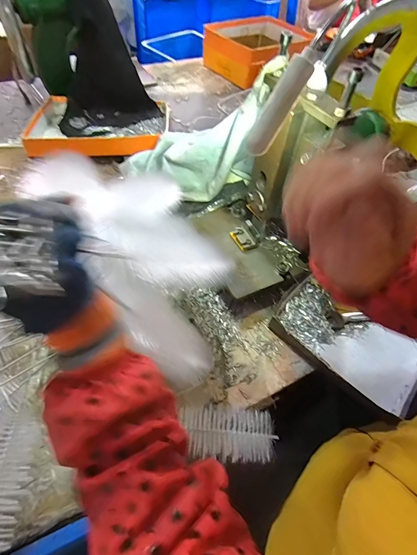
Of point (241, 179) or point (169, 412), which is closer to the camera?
point (169, 412)

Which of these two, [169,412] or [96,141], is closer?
[169,412]

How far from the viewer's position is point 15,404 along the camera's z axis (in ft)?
1.259

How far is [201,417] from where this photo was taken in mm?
403

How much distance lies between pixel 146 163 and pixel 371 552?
2.243ft

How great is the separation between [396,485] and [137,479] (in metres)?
0.187

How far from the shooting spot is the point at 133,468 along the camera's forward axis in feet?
0.695

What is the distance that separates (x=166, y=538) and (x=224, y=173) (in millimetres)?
500

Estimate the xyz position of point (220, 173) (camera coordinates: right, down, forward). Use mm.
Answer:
(22, -189, 554)

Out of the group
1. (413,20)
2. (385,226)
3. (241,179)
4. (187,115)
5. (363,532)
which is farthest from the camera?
(187,115)

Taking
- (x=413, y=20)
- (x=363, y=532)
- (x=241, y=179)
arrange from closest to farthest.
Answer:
(x=363, y=532)
(x=413, y=20)
(x=241, y=179)

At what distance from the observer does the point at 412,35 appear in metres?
0.383

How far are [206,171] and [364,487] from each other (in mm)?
548

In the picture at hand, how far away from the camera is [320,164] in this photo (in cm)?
17.0

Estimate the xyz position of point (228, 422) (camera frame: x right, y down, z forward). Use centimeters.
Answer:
(2.6, 19.2, 40.5)

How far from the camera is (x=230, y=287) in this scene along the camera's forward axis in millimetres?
496

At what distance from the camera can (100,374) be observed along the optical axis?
0.721 feet

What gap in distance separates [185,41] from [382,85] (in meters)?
1.814

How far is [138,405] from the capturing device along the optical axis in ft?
0.711

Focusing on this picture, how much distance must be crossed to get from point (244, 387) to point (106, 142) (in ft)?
2.000

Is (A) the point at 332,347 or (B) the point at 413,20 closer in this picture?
(B) the point at 413,20

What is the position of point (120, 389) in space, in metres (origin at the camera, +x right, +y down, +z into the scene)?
(-0.061, 0.078, 0.214)

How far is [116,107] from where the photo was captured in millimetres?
888
